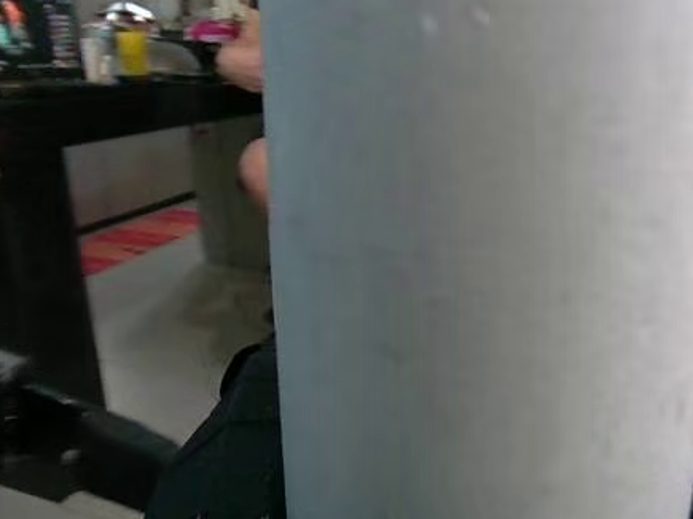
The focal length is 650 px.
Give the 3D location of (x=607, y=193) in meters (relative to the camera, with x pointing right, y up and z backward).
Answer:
(0.020, 0.005, -0.048)

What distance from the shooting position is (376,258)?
51 mm

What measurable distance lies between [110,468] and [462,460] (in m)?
0.138

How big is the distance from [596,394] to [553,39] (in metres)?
0.027

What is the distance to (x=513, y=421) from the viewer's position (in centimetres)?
5.0

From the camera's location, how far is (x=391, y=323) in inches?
2.01

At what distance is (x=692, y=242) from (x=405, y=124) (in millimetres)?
25

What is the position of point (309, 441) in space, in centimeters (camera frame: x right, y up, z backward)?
(-0.3, -1.6, -5.7)

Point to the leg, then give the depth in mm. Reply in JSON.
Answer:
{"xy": [501, 268], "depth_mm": 49}

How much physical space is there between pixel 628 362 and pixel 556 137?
0.019 metres

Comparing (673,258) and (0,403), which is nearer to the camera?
(673,258)

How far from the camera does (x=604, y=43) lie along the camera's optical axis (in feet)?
0.151

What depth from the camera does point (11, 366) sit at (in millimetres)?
168

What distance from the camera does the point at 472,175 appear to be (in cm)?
4.8

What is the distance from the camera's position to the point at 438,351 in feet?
0.164

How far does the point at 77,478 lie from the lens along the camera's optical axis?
170 mm

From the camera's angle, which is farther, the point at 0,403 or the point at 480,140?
the point at 0,403
